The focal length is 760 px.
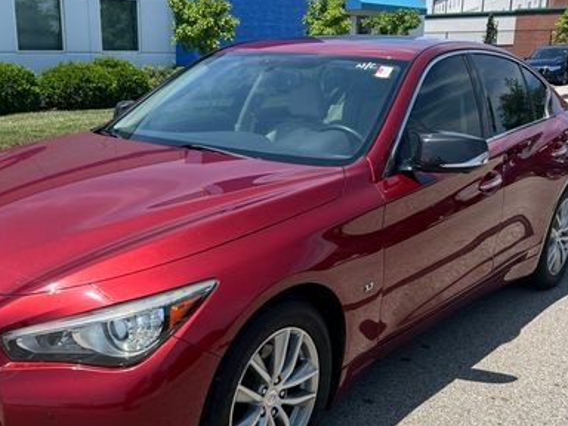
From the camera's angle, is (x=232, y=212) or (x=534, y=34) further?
(x=534, y=34)

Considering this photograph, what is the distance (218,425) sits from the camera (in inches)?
101

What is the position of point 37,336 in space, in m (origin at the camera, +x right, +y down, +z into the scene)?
(-0.76, 0.38, 2.27)

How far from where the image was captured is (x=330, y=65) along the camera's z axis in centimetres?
404

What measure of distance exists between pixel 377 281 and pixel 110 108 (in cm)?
1433

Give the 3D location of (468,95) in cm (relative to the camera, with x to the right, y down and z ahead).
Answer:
(102, -65, 438)

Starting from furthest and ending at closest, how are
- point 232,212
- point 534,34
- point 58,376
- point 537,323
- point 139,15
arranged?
1. point 534,34
2. point 139,15
3. point 537,323
4. point 232,212
5. point 58,376

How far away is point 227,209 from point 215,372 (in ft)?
2.03

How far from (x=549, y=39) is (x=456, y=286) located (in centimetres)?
5744

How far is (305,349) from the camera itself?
2993mm

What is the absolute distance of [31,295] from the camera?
2.31 m

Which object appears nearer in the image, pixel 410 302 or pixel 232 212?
pixel 232 212

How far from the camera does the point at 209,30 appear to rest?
737 inches

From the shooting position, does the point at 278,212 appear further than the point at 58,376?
Yes

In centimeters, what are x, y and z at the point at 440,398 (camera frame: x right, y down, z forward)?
(78, 93, 382)

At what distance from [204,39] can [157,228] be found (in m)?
16.9

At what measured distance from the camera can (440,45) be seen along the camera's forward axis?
4.35 m

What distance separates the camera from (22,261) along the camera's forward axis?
2466mm

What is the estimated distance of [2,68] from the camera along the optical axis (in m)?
15.2

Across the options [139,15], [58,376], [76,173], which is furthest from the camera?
[139,15]

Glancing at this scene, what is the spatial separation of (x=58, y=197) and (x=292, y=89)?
4.84 feet

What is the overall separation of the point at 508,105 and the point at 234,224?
2.71m

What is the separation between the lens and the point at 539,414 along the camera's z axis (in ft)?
12.2
